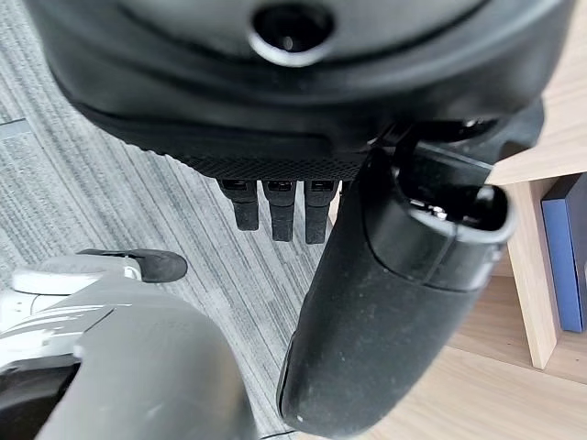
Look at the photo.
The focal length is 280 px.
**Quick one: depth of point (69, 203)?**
49.3 centimetres.

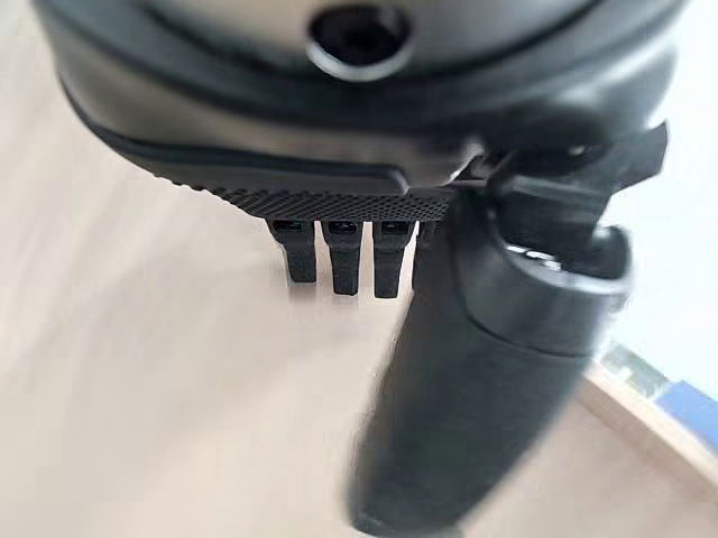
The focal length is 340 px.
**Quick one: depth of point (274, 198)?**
8.1 centimetres.

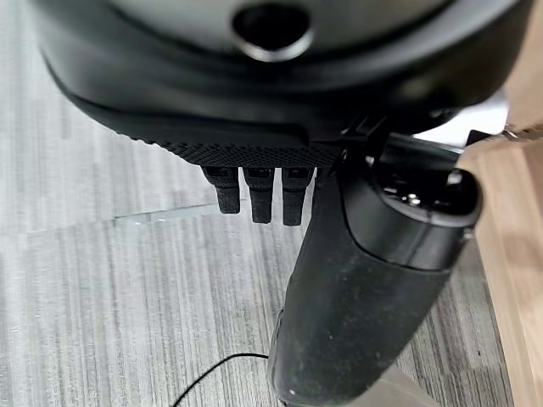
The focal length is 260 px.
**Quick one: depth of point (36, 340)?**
55.6 centimetres.

